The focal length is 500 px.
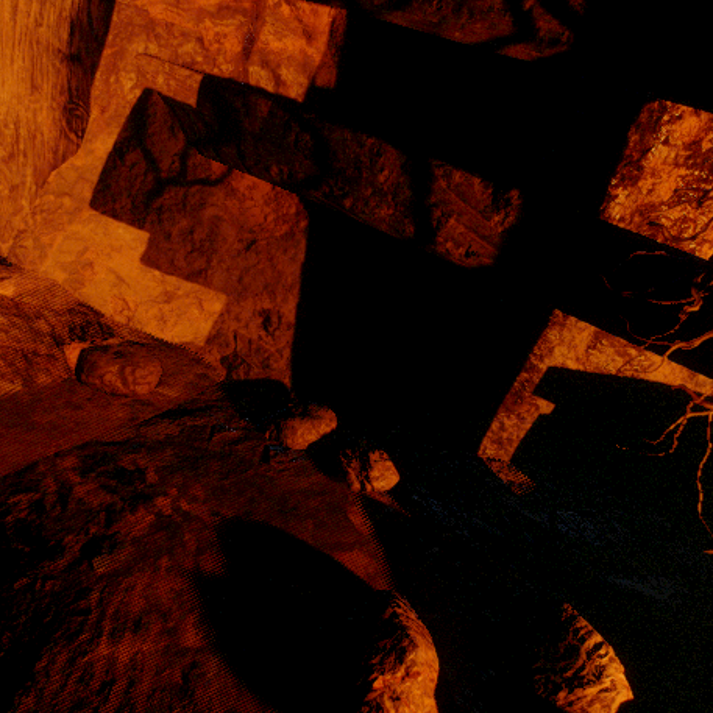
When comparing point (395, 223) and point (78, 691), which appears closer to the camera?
point (78, 691)

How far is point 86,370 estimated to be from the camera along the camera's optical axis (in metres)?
1.55

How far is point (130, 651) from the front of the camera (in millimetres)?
1085

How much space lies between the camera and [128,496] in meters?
1.41

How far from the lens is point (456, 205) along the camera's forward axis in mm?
1309

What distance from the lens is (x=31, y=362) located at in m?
1.56

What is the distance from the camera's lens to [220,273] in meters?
1.85

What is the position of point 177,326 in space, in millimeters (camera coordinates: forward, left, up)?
(1885, 660, 118)

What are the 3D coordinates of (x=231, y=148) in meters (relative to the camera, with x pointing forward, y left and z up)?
(1.62, 0.41, 0.69)

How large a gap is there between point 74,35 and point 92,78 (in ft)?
0.47

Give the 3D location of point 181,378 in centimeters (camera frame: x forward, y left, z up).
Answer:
(184, 62, -7)

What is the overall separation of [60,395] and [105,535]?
1.62 ft

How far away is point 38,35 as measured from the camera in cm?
157

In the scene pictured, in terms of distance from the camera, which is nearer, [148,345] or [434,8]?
[434,8]

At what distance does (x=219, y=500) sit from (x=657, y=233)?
1581 millimetres

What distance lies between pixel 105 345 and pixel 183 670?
3.15 ft

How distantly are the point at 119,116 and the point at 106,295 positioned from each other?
63 cm

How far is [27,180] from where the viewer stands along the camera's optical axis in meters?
1.78

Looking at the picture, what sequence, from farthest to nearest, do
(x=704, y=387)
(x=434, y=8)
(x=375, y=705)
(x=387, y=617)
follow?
(x=704, y=387) → (x=434, y=8) → (x=387, y=617) → (x=375, y=705)

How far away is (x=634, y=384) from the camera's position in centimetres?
182

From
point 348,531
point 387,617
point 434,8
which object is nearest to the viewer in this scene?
point 387,617

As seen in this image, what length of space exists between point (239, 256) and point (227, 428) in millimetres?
621
